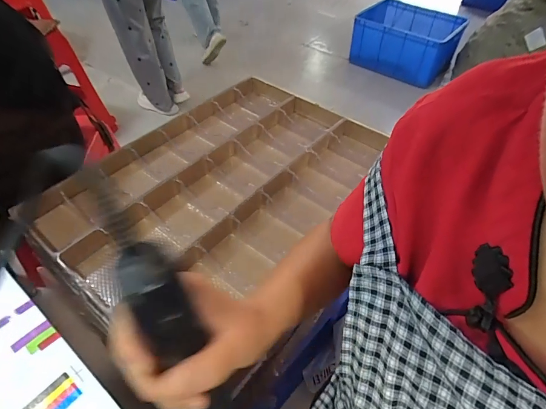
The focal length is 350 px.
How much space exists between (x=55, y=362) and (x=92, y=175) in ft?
1.320

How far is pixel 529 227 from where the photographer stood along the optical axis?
7.43 inches

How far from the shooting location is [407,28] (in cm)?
240.3

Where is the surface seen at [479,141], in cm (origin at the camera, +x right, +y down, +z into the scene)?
(12.1, -3.7, 20.6)

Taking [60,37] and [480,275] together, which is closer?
[480,275]

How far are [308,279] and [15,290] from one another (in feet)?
1.151

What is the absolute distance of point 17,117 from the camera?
749 mm

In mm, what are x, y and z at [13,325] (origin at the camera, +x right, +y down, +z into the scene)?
(-286, 133, 388)

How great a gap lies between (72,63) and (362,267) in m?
1.674

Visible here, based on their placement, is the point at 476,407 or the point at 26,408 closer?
the point at 476,407

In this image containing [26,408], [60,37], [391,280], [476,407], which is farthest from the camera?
[60,37]

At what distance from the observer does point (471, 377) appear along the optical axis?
8.32 inches

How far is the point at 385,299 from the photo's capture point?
0.893 feet

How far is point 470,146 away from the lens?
0.687ft

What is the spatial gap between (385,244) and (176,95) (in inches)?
79.20

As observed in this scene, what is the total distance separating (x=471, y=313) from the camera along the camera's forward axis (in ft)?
0.694

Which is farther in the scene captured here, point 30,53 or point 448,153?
point 30,53

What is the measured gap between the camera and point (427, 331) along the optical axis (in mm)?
235

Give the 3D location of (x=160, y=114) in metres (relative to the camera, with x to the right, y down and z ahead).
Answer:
(-0.669, -0.539, 2.097)

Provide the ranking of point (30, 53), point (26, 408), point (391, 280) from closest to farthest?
1. point (391, 280)
2. point (26, 408)
3. point (30, 53)

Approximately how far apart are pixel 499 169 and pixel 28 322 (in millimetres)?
469

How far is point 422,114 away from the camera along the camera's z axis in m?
0.242

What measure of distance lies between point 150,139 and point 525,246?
2.479ft
